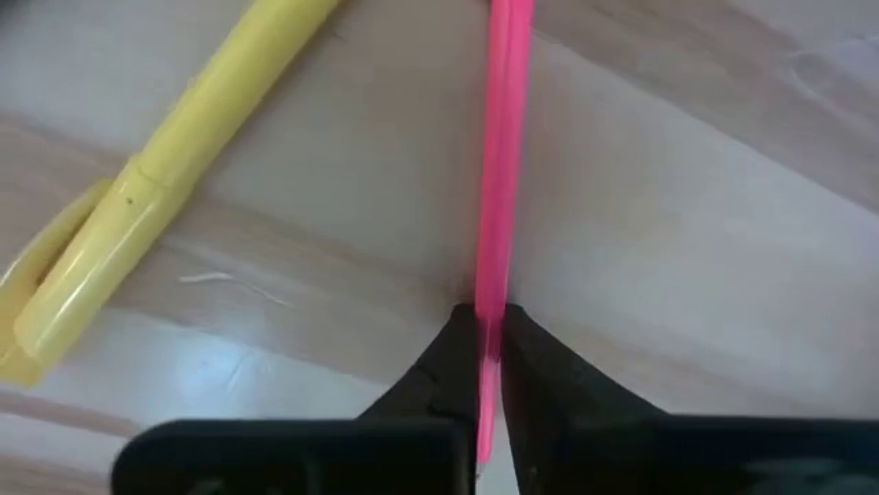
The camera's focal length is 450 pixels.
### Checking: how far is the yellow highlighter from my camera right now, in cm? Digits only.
8.0

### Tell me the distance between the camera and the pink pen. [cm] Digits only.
9.3

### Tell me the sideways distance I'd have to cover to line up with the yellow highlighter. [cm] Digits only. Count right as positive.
-5.8

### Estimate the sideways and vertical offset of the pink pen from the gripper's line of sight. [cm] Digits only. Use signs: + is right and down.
[0.2, -3.1]

